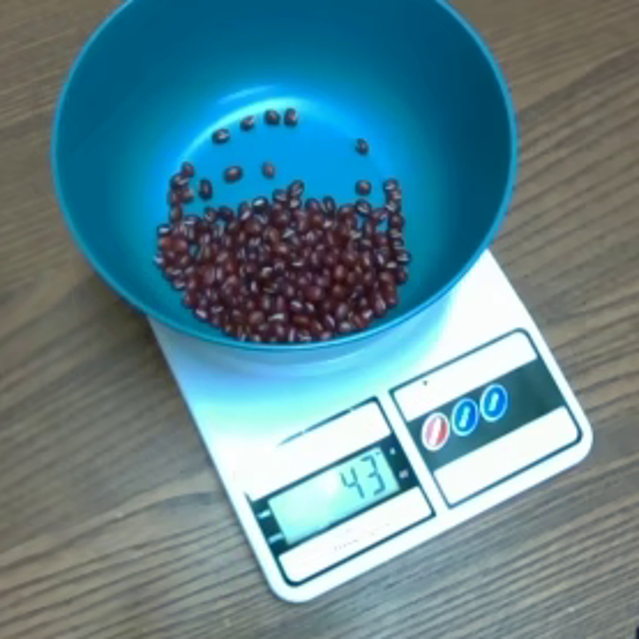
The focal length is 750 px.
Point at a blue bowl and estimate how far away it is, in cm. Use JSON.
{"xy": [282, 28], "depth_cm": 32.3}
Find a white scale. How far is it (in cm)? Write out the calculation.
Pixel: (374, 439)
Edges: (218, 467), (531, 320)
Size in the image = √((531 - 218)² + (467 - 320)²) = 346 px
Physical size ≈ 15.1 cm
Distance = focal length × physical size / size in the image = 750 × 15.1 / 346 = 32.7 cm
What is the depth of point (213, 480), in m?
0.33
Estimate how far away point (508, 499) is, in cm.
32.8
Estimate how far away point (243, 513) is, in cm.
31.0
